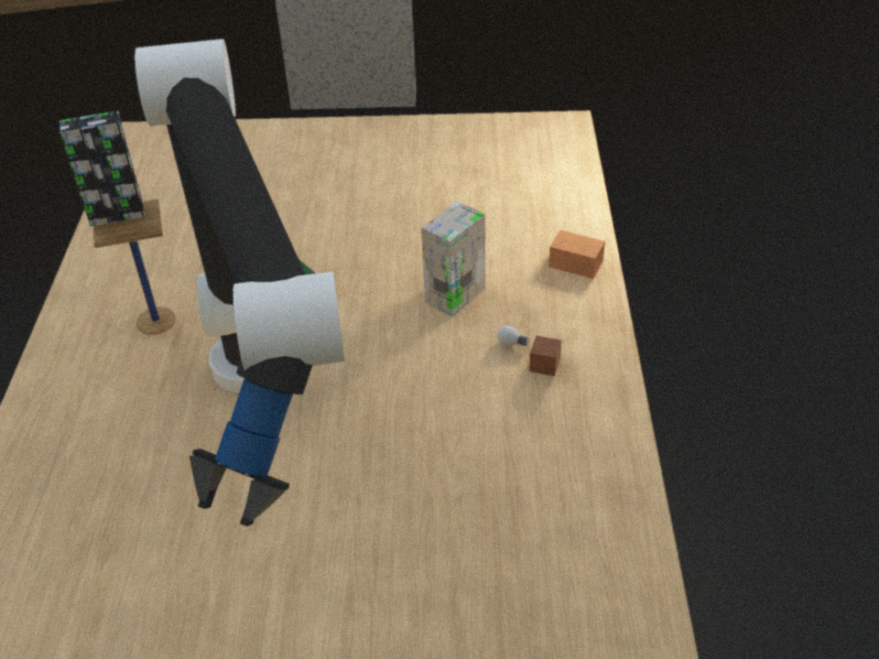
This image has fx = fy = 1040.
Operator: Am I right that the box at (453,258) is closer to the camera than pixel (496,592), or not? True or false?
Robot: False.
Operator: How far does the bulb at (511,337) lie from the point of view of this shot? Measure in metres. Tell me briefly.
Robot: The bulb at (511,337) sits about 1.72m away.
Operator: In terms of distance to the camera, which is greater: pixel (626,275) or the block at (545,355)? Tell me briefly.
Robot: Pixel (626,275), it's more distant.
Operator: How do pixel (284,366) and pixel (624,257) compare, which is closer to the camera? Tell me briefly.
Robot: Should be pixel (284,366).
Operator: For my depth test, please say which of pixel (235,258) and pixel (151,332) is the farther object. Tell me briefly.
Robot: I'd go with pixel (151,332).
Operator: Guess how far pixel (640,416) is from the lens. Measure in metres. Tell me briefly.
Robot: Roughly 1.62m from the viewpoint.
